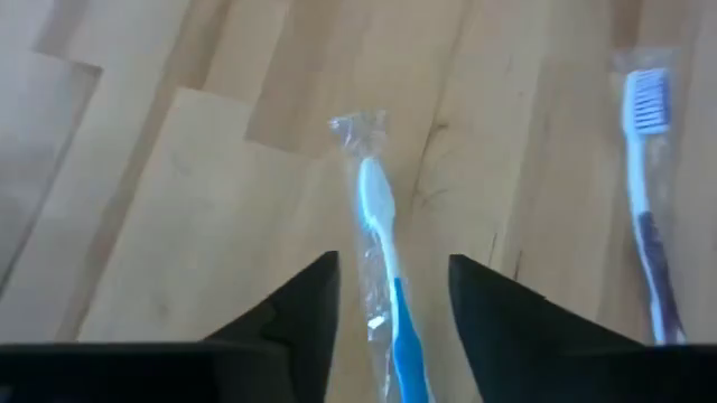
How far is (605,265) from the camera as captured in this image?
0.16 m

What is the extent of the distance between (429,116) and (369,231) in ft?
0.21

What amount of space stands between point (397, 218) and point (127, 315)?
132mm

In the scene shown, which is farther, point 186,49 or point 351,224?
point 186,49

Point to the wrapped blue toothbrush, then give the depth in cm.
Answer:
(384, 293), 16.0 cm

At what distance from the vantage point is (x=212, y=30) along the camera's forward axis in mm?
193

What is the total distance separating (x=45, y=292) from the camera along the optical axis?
17.0 cm

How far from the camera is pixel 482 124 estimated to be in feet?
0.57

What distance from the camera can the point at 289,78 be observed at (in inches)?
7.31

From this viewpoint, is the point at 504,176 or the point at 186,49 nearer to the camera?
the point at 504,176

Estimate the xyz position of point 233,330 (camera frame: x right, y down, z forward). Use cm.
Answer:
(-2.2, 2.2, 6.2)

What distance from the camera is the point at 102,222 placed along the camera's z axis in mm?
175

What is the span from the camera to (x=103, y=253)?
17.2 centimetres

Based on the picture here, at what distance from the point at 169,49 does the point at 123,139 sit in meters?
0.05

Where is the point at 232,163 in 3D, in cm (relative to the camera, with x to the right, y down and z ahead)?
(-6.4, -2.0, 17.8)

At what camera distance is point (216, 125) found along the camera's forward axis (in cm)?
18.2

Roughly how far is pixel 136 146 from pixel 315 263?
5.50 inches
